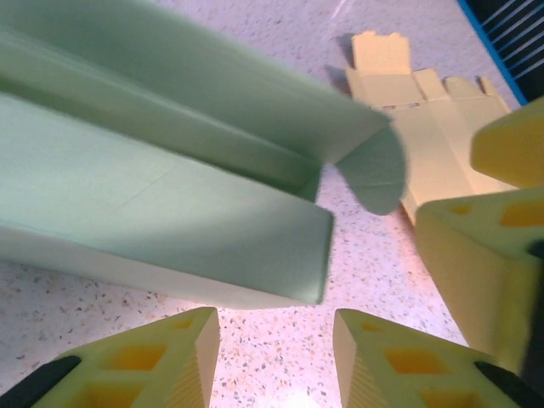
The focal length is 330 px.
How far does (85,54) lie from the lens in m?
0.113

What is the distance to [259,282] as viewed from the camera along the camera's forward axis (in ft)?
0.391

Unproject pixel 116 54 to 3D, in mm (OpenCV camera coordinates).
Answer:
(-53, -51, 112)

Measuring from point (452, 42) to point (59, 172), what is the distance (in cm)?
55.8

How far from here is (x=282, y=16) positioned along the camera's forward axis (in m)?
0.338

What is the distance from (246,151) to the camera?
147mm

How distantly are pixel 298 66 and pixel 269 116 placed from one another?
0.220m

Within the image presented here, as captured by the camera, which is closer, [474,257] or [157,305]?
[474,257]

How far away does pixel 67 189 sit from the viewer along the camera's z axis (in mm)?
99

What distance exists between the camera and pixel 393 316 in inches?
10.45

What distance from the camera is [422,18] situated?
1.546 ft

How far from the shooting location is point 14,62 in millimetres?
118

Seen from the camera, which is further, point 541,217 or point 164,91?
point 164,91

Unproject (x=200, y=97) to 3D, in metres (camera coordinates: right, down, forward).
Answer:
(-0.027, -0.040, 0.124)

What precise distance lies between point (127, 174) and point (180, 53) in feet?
0.141

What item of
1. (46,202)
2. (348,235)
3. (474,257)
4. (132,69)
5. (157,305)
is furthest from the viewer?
(348,235)

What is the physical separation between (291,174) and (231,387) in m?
0.134

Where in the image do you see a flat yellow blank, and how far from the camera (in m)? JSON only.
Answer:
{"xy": [425, 119], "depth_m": 0.380}
